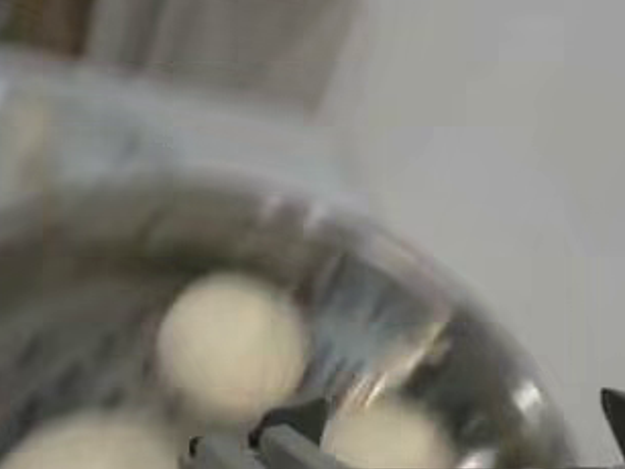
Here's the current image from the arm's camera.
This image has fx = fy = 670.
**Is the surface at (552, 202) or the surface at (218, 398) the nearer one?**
the surface at (218, 398)

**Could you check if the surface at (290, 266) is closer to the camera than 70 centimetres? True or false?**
true

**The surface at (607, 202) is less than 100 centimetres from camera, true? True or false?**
true

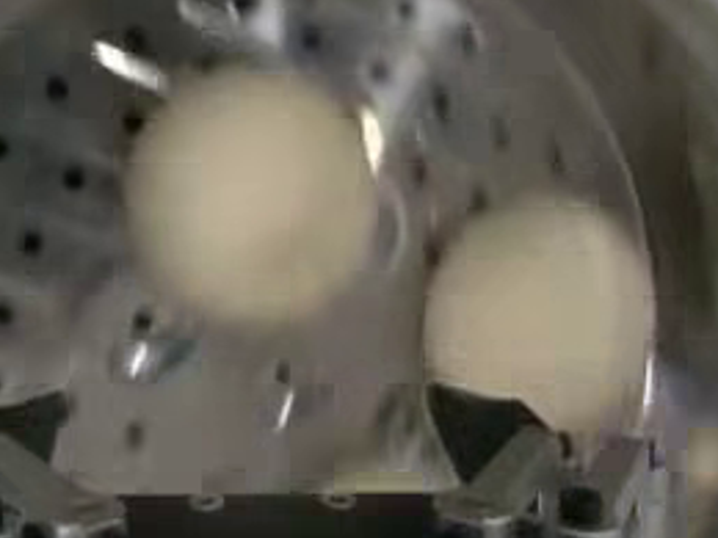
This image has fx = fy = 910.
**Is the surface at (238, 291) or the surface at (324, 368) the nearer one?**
the surface at (238, 291)

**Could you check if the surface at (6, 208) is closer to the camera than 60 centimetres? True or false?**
true

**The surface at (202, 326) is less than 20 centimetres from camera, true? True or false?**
false

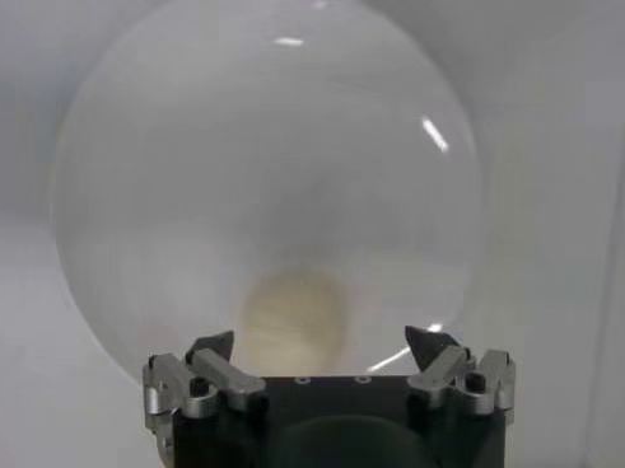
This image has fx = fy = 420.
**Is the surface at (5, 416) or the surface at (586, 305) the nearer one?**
the surface at (5, 416)

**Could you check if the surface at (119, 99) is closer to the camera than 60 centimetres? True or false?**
true

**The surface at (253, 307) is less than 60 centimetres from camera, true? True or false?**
true

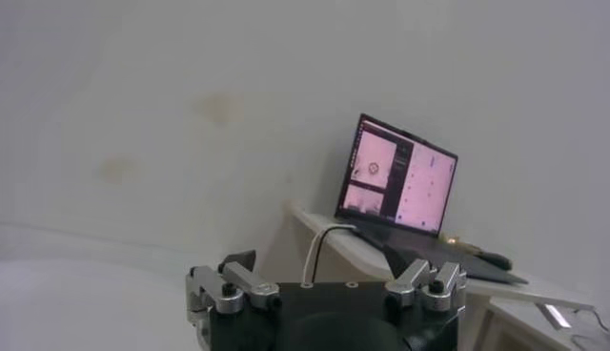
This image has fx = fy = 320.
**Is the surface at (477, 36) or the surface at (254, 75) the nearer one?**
the surface at (254, 75)

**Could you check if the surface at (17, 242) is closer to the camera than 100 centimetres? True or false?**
true

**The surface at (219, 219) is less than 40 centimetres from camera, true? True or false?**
false

